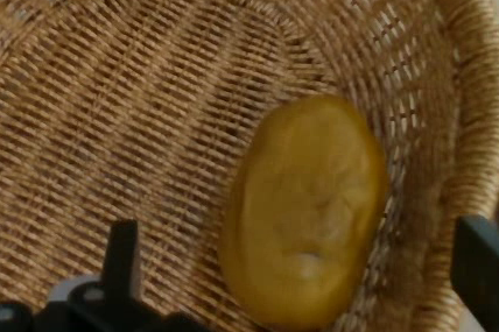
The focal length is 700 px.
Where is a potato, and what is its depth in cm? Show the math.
Location: (309, 190)
Edges: (271, 325), (336, 97)
Size in pixels = √((336 − 271)² + (325 − 97)²) = 237 px
Actual size ≈ 9.0 cm
Distance from the camera = focal length × actual size / size in pixels = 700 × 9.0 / 237 = 26.6 cm
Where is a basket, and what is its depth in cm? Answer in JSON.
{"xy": [53, 56], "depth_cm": 35.1}
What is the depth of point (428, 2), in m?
0.299
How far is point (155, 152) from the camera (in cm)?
32.7
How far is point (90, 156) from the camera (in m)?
0.326
